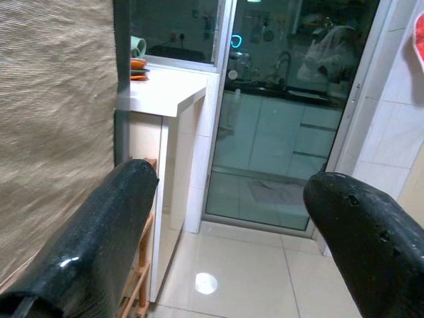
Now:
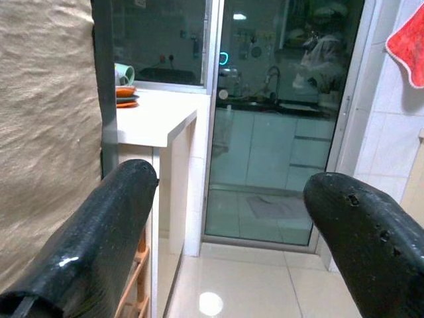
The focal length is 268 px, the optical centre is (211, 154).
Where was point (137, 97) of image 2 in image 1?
[147, 70]
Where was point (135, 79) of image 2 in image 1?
[146, 53]
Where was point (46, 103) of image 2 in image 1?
[69, 52]
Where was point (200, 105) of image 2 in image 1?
[209, 83]
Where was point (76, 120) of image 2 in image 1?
[95, 75]
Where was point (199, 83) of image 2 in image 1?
[209, 61]
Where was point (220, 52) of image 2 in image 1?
[233, 33]
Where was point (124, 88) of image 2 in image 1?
[135, 60]
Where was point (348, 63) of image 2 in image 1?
[361, 52]
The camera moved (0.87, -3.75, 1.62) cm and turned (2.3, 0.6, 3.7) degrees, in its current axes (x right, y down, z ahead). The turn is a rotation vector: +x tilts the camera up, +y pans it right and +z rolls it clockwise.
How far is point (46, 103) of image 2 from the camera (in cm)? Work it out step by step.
In image 1: (69, 52)
Lens distortion: small
Without the rotation = (69, 52) rotated by (-2.3, -0.6, -3.7) degrees = (61, 73)
Shift in y = 73 - 103 = -30 px
Pixels from centre = 73 - 154 = -81 px
Depth = (focal length * move down - pixels from centre * move ahead) / shift = (268 * (-3.75) - (-81) * 1.62) / (-30) = (-1005 - (-131.22)) / (-30) = -873.78 / (-30) = 29.1 cm
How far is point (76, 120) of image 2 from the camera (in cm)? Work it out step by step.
In image 1: (95, 75)
Lens distortion: small
Without the rotation = (95, 75) rotated by (-2.3, -0.6, -3.7) degrees = (88, 94)
Shift in y = 94 - 120 = -26 px
Pixels from centre = 94 - 154 = -60 px
Depth = (focal length * move down - pixels from centre * move ahead) / shift = (268 * (-3.75) - (-60) * 1.62) / (-26) = (-1005 - (-97.2)) / (-26) = -907.8 / (-26) = 34.9 cm
